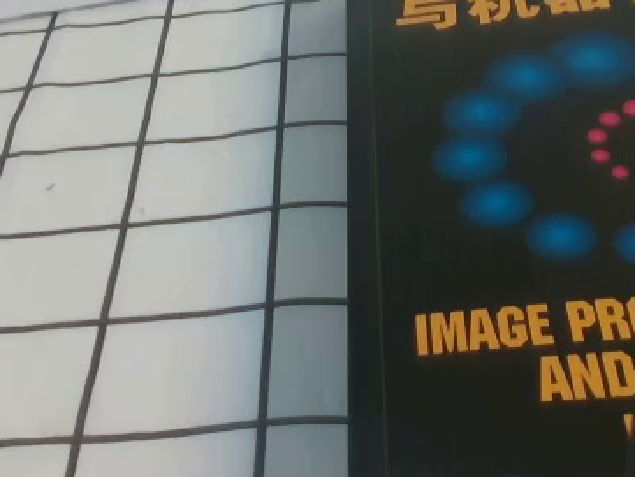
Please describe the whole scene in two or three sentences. A pale surface crossed by dark, slightly wavy grid lines fills the left part of the view. Beside it is part of a black printed cover with orange-yellow lettering in Chinese and English. The cover also has a curve of blurry blue dots and a few smaller pink dots.
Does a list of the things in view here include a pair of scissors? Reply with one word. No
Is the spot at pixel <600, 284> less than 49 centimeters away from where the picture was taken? yes
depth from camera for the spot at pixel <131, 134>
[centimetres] The estimated depth of the spot at pixel <131, 134> from the camera is 37.0 centimeters.
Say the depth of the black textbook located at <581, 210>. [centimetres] The camera is separated from the black textbook located at <581, 210> by 26.1 centimeters.
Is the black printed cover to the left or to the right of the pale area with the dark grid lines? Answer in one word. Right
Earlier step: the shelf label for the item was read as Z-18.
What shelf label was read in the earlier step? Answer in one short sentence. The shelf label was read as Z-18.
